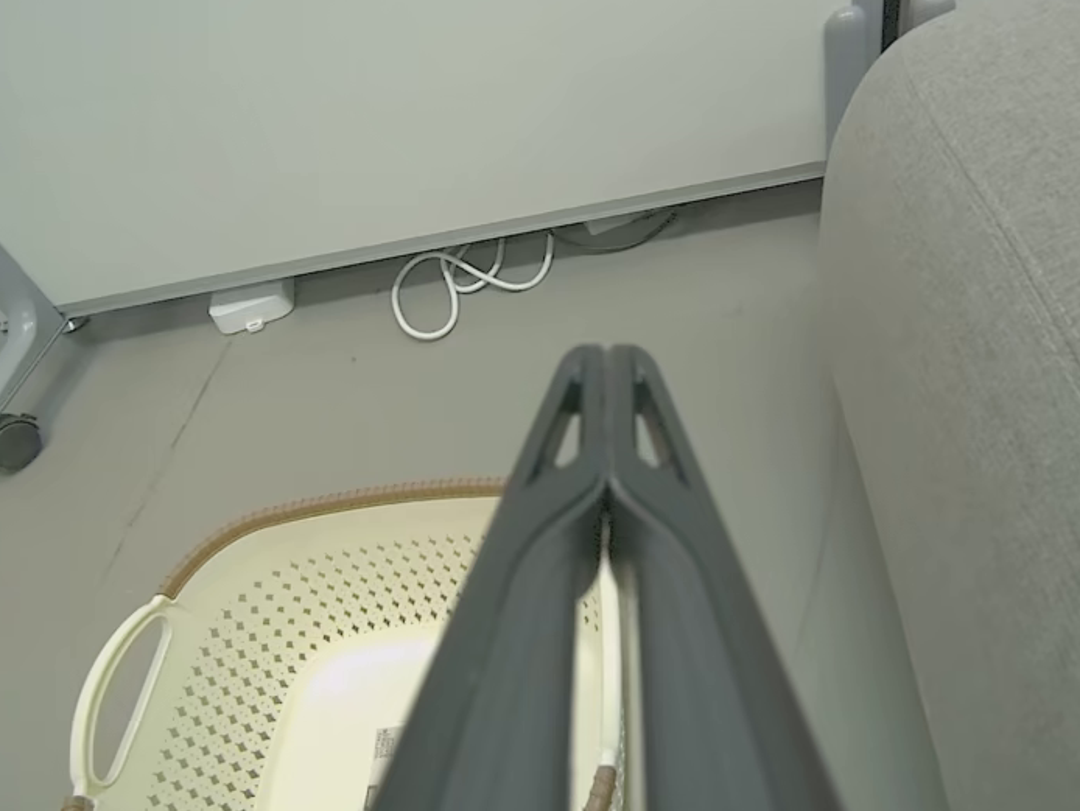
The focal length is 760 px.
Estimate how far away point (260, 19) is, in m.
0.685
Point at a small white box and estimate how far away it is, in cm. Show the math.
Position in the image: (248, 305)
Opposite edges: (210, 316), (291, 300)
Size in the image = sqrt((291 - 210)**2 + (316 - 300)**2) = 83 px
True size ~ 9.8 cm
Depth = focal length * true size / size in the image = 760 * 9.8 / 83 = 89.7 cm
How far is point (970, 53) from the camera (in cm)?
39.3
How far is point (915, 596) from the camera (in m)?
0.365
